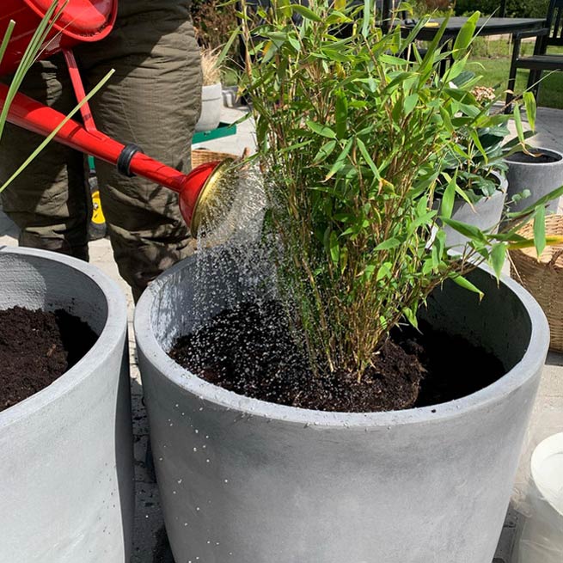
Looking at this photo, what's the depth of the green tray near (215, 133), in meters? Return JSON. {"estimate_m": 3.36}
Is the white pot in background near (210, 107) less than 1.7 metres away from where the picture was taken? Return JSON. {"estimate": false}
Let me know the depth of the grey concrete pot near (477, 214). Report lengths in meters. Return JSON. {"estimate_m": 2.14}
How distant is the white pot in background near (210, 107) from the grey concrete pot near (477, 214), in meters? Return JSON. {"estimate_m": 1.68}
Can you tell how far the spot at pixel (131, 190) is from the camera, in meters? Return JSON. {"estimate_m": 1.82}
